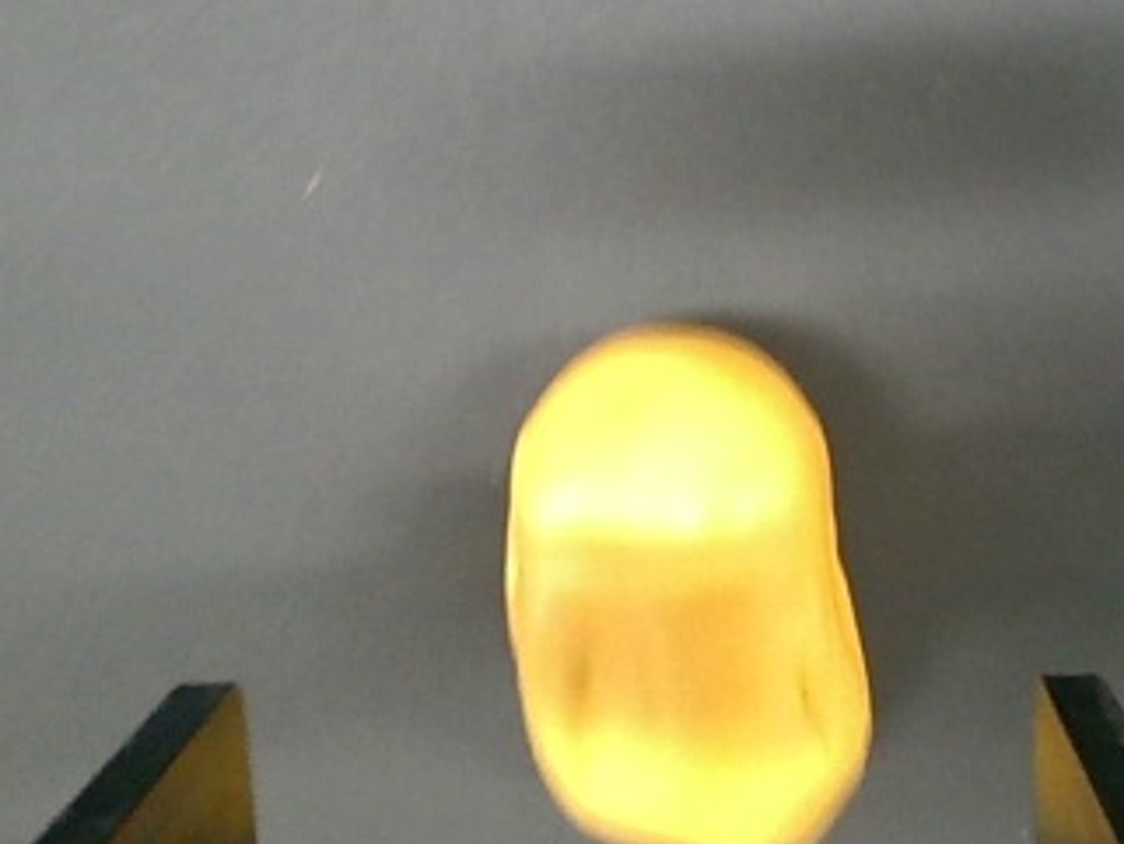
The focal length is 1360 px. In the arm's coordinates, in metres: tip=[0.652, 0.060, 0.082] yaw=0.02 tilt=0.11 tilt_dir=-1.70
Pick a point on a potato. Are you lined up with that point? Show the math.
Potato: at (684, 600)
Going straight down, the gripper lands at: (668, 611)
Offset right in the image ≈ 0.002 m
Offset up in the image ≈ 0.002 m
Image right, in the arm's axes = (cos(yaw), sin(yaw)) = (cos(0.02), sin(0.02)) = (1.000, 0.020)
Image up, in the arm's axes = (-sin(yaw), cos(yaw)) = (-0.020, 1.000)
Move = offset right × image right + offset up × image up = 0.002 × (1.000, 0.020) + 0.002 × (-0.020, 1.000) = (0.002, 0.002) m
Goal = tip + move = (0.652, 0.060) + (0.002, 0.002) = (0.654, 0.062) m
Length of the move = √(0.002² + 0.002²) = 0.003 m
Lined up (within 0.02 m)? 0.003 < 0.02, so yes
